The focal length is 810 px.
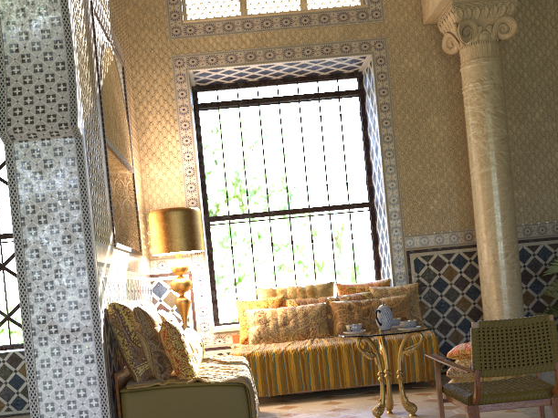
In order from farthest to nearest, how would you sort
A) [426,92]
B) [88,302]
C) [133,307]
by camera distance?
[426,92] → [133,307] → [88,302]

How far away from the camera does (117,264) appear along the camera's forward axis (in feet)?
28.9

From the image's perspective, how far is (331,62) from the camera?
1291 centimetres

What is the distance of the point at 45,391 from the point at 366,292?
5.95 metres

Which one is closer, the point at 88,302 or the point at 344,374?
the point at 88,302

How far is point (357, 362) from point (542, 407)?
442 cm

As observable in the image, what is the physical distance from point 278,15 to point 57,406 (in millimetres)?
7556

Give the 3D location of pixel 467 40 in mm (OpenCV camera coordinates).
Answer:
(2656, -2359, 11846)

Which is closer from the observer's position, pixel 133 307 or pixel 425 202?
pixel 133 307

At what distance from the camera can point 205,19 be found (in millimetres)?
12573

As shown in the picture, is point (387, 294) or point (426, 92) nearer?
point (387, 294)

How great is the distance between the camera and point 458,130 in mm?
12651

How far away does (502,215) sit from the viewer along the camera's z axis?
11606 millimetres

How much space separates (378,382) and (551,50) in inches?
231

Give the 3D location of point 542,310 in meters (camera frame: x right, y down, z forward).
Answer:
(4.04, 1.57, 12.45)

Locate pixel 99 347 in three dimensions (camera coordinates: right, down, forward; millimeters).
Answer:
(-1613, 1236, 7122)

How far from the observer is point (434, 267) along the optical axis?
12422 millimetres

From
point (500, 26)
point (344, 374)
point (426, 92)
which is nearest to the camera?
point (344, 374)

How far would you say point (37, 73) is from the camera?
7325 mm

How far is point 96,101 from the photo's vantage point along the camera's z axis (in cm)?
859

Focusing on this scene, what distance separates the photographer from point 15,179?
23.7ft

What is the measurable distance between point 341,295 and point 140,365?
196 inches

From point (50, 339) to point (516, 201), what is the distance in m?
7.99
